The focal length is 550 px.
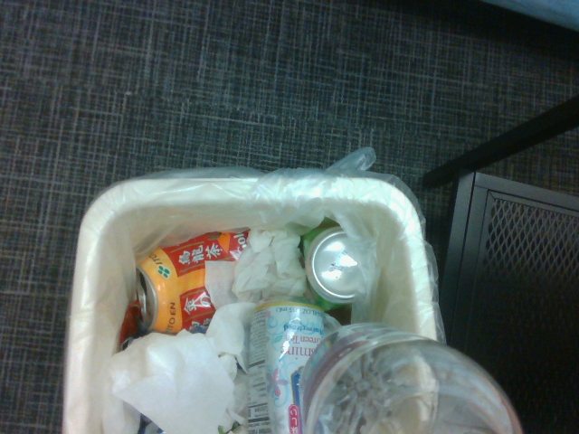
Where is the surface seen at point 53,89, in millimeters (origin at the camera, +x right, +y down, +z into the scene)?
(-312, -171, 736)

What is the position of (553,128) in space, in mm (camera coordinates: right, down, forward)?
(260, -87, 543)

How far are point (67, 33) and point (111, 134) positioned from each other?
0.484ft

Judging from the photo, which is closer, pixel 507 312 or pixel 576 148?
pixel 507 312

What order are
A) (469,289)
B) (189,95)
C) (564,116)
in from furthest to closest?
1. (189,95)
2. (469,289)
3. (564,116)

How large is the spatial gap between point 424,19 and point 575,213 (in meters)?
0.357

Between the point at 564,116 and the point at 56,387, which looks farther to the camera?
the point at 56,387

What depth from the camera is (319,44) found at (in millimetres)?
803

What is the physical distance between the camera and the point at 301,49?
2.619 ft

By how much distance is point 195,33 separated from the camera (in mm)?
776

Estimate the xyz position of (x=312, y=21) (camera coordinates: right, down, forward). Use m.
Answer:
(0.035, -0.287, 0.805)

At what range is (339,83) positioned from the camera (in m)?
0.802

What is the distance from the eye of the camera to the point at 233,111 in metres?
0.774

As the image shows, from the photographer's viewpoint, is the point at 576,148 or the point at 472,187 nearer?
the point at 472,187

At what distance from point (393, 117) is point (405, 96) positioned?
3.8cm

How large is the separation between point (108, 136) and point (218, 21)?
0.226 m

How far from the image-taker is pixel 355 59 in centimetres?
81.0

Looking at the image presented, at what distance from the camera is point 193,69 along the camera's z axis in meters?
0.771

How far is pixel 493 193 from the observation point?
2.298 feet

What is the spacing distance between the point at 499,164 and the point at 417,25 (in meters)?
0.242

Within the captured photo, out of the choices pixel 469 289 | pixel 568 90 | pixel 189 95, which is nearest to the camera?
pixel 469 289

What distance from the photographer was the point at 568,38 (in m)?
0.868

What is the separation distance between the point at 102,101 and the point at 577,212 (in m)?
0.646
